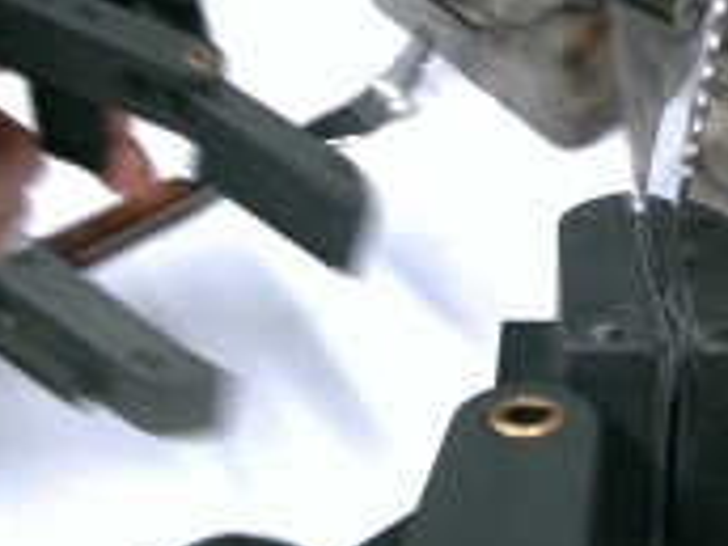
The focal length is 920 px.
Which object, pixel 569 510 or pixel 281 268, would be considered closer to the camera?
pixel 569 510

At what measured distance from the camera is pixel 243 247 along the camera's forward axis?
1.036 feet

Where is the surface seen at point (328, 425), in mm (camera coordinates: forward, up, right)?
(255, -40, -8)

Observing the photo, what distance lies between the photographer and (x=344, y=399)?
259 mm

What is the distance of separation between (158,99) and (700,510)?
0.148m

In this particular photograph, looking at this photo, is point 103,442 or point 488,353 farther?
point 103,442

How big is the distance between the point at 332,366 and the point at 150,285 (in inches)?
3.14

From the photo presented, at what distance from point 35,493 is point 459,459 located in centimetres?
22.9

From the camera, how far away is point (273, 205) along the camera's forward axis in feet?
0.621

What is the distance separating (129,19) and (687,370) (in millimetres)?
151

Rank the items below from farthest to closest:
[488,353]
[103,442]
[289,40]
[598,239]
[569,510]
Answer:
[289,40]
[103,442]
[488,353]
[598,239]
[569,510]

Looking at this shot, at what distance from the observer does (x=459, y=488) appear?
2.49 inches

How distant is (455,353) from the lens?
0.257 metres

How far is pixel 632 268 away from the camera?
8.7 cm

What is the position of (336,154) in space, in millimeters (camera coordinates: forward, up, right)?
(180, 23, -5)

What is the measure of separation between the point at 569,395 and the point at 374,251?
22.4cm

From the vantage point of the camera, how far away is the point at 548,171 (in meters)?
0.296

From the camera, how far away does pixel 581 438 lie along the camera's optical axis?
6.7 cm

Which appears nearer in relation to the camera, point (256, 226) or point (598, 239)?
point (598, 239)

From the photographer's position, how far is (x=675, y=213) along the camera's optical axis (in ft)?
0.294

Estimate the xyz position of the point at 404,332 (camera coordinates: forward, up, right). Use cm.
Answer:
(26.8, -1.7, 1.2)

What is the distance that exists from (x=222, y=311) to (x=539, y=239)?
0.100 m

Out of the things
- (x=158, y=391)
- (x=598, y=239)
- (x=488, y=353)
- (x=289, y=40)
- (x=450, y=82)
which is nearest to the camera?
(x=598, y=239)
